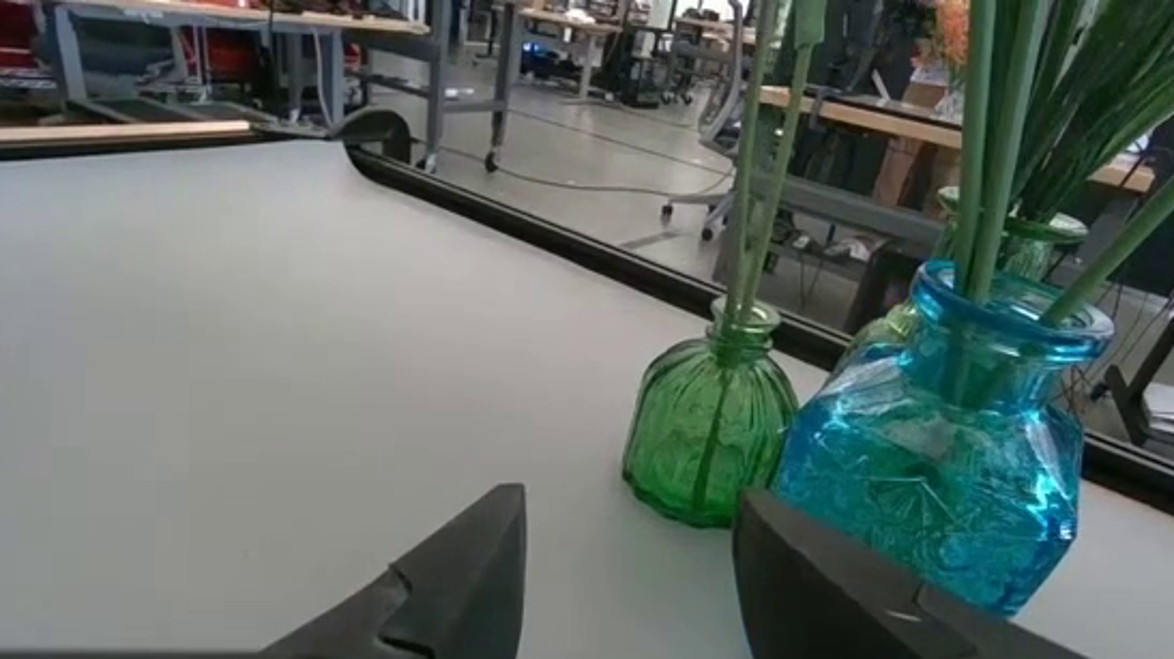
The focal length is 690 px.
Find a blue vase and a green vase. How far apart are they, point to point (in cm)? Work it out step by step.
Blue vase: at (932, 458), depth ≈ 16.5 cm
Green vase: at (717, 398), depth ≈ 25.7 cm
Gap across the image ≈ 3.5 cm
Depth gap = 25.7 - 16.5 = 9.2 cm
Straight-line distance = √(gap across the image² + depth gap²) = √(3.5² + 9.2²) = 9.8 cm
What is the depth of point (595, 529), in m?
0.26
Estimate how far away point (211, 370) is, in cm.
30.5
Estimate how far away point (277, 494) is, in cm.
24.6
